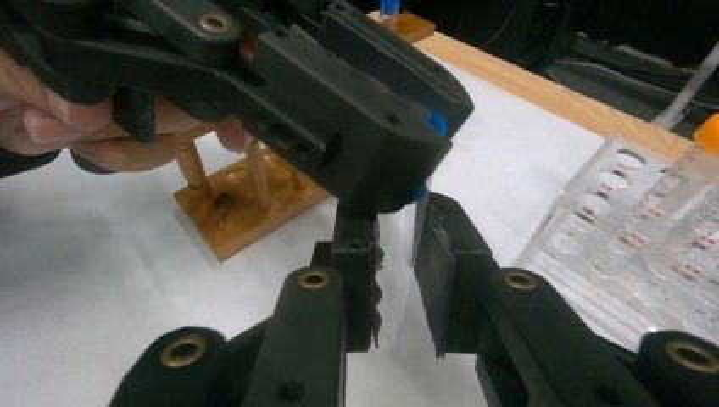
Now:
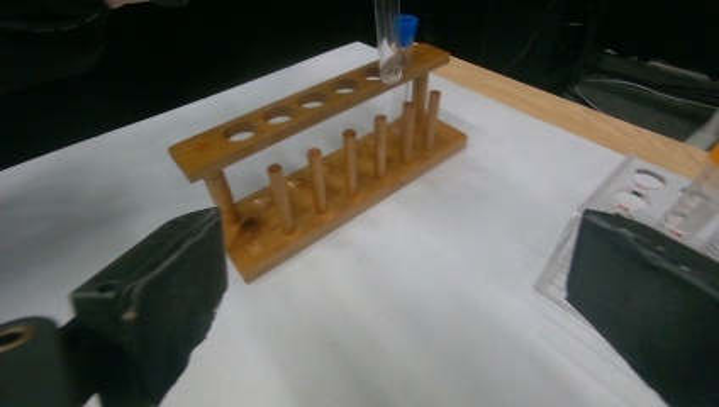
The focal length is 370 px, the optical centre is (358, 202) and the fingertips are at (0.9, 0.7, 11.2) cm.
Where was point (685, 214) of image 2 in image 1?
[664, 194]
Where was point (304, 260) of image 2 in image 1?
[282, 236]
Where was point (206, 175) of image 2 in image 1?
[175, 146]
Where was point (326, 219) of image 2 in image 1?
[305, 195]
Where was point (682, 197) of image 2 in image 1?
[663, 177]
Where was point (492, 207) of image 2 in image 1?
[473, 185]
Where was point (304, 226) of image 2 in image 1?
[281, 202]
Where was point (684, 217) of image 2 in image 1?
[662, 197]
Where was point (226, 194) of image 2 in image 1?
[197, 167]
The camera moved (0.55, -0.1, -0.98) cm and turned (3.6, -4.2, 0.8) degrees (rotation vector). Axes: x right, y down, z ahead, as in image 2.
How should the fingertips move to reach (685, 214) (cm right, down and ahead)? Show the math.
Same point in image 1: (664, 194)
Lens distortion: small
Without the rotation = (664, 194) rotated by (-3.6, 4.2, -0.8) degrees = (713, 213)
Shift in x = 713 - 685 = 28 px
Pixels from centre = 713 - 358 = 355 px
Depth = (focal length * move right - pixels from centre * move ahead) / shift = (370 * 0.55 - 355 * (-0.98)) / 28 = (203.5 - (-347.9)) / 28 = 551.4 / 28 = 19.7 cm
Right of the camera ≈ 17.6 cm
Down from the camera ≈ 0.6 cm
Offset = (right, down, depth) - fingertips = (17.6, 0.6, 19.7) - (0.9, 0.7, 11.2) = (16.7, -0.1, 8.5) cm
Would closing now pinch that exact spot? no
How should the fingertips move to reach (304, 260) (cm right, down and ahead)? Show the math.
Same point in image 1: (282, 236)
Lens distortion: small
Without the rotation = (282, 236) rotated by (-3.6, 4.2, -0.8) degrees = (310, 260)
Shift in x = 310 - 304 = 6 px, too small to triangulate
Depth ≈ 27.5 cm
Right of the camera = (x - centre x) * depth / focal length = (304 - 358) * 27.5 / 370 = -4.0 cm
Down from the camera = (y - centre y) * depth / focal length = (260 - 202) * 27.5 / 370 = 4.3 cm
Offset = (right, down, depth) - fingertips = (-4.0, 4.3, 27.5) - (0.9, 0.7, 11.2) = (-4.9, 3.6, 16.3) cm
Would closing now pinch that exact spot? no
